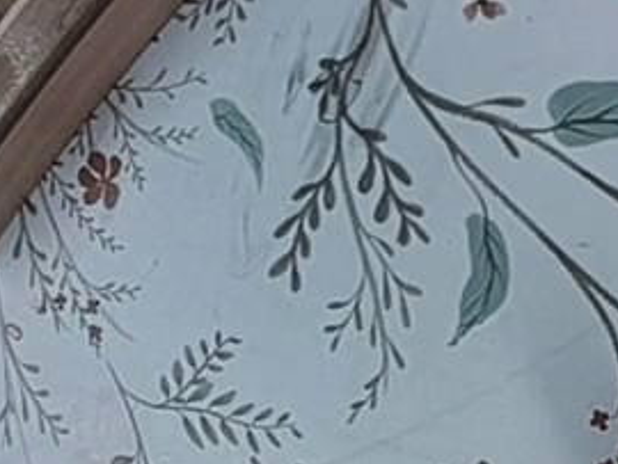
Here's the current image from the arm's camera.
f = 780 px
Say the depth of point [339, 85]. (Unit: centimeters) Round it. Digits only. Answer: 18
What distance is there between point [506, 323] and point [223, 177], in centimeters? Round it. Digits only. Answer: 7
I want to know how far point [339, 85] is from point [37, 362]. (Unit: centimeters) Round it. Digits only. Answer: 10
